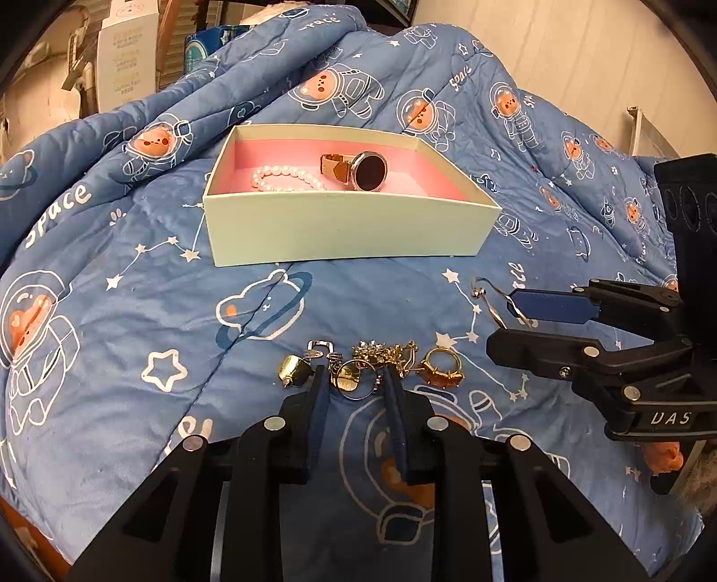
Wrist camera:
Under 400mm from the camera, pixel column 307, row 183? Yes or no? yes
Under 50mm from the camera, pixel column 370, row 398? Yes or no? no
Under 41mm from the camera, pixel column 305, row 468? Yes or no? no
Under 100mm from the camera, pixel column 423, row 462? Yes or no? yes
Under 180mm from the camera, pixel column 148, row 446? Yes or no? yes
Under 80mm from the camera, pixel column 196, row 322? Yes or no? no
